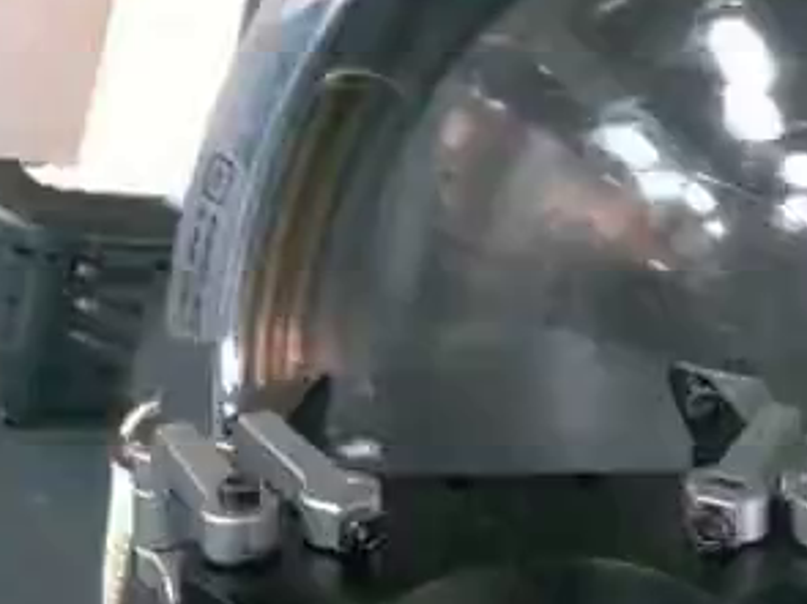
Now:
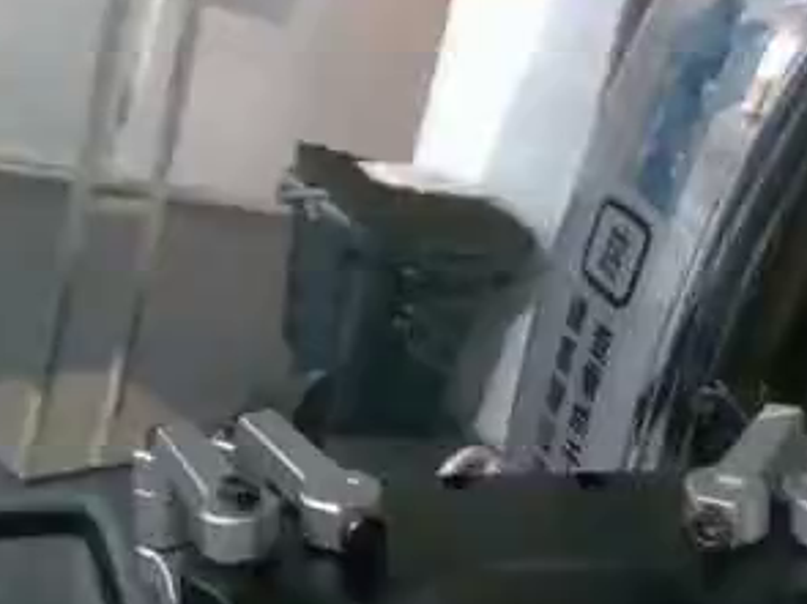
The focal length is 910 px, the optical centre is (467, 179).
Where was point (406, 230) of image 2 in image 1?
[77, 228]
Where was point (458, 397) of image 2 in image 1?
[133, 379]
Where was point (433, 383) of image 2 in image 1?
[110, 370]
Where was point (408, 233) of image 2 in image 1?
[80, 230]
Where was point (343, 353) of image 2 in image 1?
[19, 349]
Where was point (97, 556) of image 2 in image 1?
out of view
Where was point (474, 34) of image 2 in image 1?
[139, 40]
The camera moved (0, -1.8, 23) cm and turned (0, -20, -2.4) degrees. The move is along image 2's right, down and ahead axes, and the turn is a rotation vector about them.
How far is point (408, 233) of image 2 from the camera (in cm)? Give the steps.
In image 1: (80, 230)
Lens distortion: small
With the camera's turn undone = (80, 230) rotated by (0, 20, 2.4) degrees = (417, 217)
Disparity in y = 217 - 233 = -16 px
Pixels from centre = 217 - 179 = 38 px
Depth = (focal length * move down - pixels from centre * move ahead) / disparity = (910 * (-1.8) - 38 * 23) / (-16) = (-1638 - 874) / (-16) = -2512 / (-16) = 157.0 cm
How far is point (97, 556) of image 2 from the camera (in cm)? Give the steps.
In image 1: out of view, so can't triangulate
Estimated depth ~ 69.2 cm
